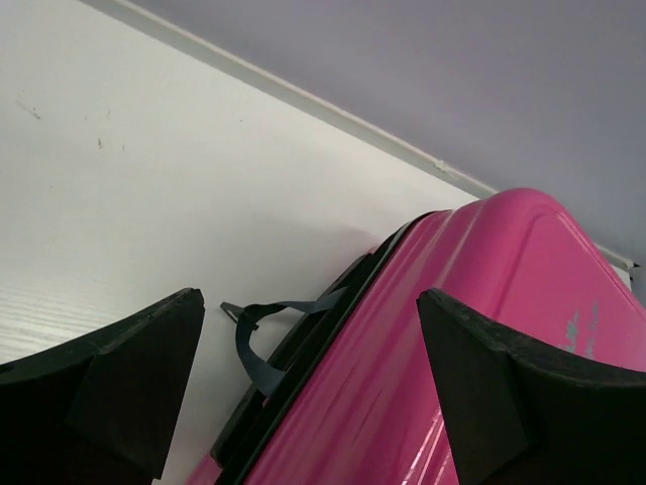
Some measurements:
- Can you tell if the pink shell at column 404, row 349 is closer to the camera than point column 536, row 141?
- yep
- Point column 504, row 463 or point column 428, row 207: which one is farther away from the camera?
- point column 428, row 207
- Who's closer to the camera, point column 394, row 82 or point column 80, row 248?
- point column 80, row 248
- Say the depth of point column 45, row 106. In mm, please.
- 347 millimeters
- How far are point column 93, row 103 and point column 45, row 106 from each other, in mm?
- 38 millimeters
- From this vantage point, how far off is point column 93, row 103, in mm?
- 367 millimeters
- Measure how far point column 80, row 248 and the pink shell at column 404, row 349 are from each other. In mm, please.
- 283 millimeters
